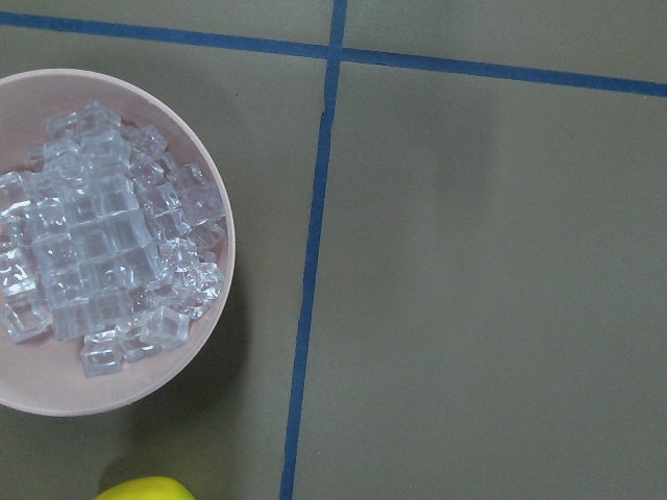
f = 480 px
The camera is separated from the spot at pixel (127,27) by 368mm.
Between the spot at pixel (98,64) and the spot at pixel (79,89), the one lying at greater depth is the spot at pixel (98,64).
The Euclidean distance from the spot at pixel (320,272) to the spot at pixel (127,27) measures 239mm.
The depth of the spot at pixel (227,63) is 370mm.
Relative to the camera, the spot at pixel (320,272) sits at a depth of 377mm.
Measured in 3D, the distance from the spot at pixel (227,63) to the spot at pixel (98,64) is 99mm.
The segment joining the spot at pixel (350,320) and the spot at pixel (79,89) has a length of 243mm.
